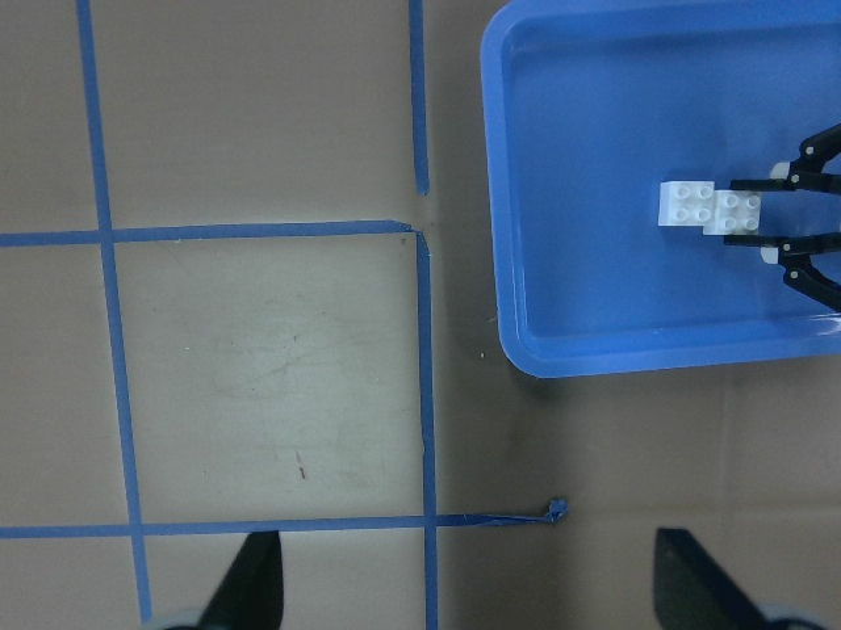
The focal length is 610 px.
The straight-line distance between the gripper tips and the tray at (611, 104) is 382mm.
